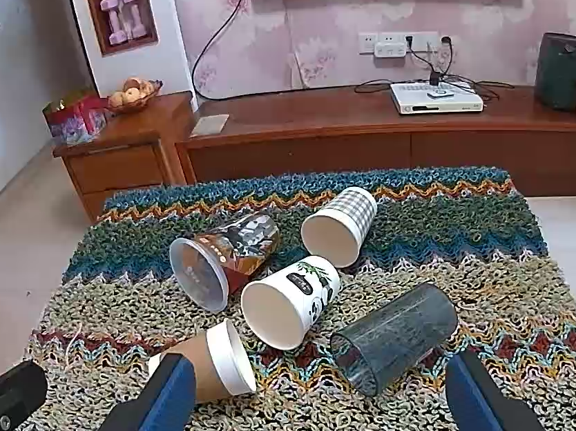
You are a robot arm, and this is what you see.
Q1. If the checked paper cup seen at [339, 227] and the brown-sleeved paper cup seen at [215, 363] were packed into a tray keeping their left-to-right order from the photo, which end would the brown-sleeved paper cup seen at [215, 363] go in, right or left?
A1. Left

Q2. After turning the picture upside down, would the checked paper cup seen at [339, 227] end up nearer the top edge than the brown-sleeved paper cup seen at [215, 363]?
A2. No

